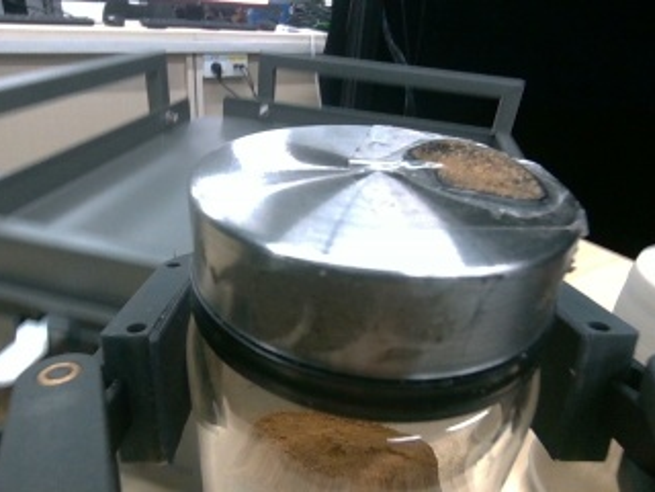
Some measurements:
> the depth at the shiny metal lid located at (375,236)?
6.0 cm
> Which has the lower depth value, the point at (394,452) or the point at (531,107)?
the point at (394,452)
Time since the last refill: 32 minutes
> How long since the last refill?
32 minutes
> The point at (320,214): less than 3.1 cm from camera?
nope
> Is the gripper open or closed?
It is partly open, with its jaws on either side of the jar.
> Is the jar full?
No, the brown powder visible inside doesn't reach the top.
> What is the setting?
It is an indoor workspace with a grey metal tray or cart and a desk in the background.
